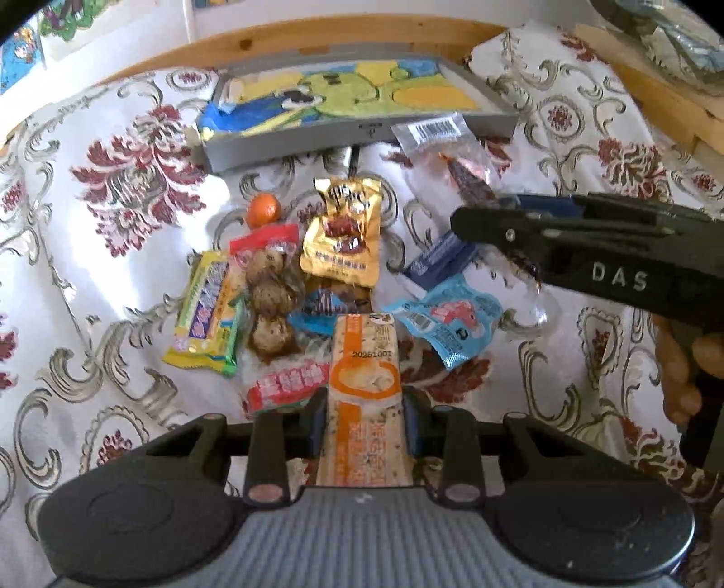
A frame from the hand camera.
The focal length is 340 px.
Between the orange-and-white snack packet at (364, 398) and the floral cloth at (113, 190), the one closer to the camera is the orange-and-white snack packet.
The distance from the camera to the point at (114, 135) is 254 mm.
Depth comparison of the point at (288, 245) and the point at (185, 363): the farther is the point at (288, 245).
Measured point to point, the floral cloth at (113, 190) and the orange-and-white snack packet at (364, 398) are 313 mm apart.
